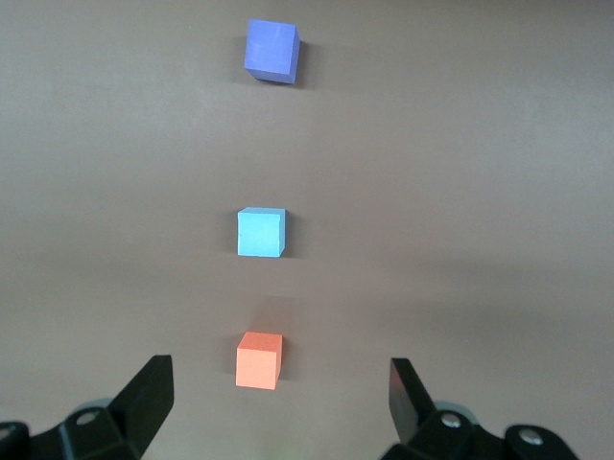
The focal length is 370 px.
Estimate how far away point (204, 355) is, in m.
0.620
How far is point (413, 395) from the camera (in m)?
0.119
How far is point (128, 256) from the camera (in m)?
0.595
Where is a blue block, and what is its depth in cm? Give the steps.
Pixel: (261, 224)
Edge pixels: (238, 231), (284, 233)
Size in the image = √((284 − 238)² + (233 − 231)²) = 46 px
True size ≈ 6.4 cm
Depth = focal length × true size / size in the image = 370 × 6.4 / 46 = 51.5 cm
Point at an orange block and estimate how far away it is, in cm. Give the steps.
Pixel: (259, 350)
Edge pixels: (256, 387), (261, 332)
Size in the image = √((261 − 256)² + (387 − 332)²) = 55 px
True size ≈ 8.2 cm
Depth = focal length × true size / size in the image = 370 × 8.2 / 55 = 55.2 cm
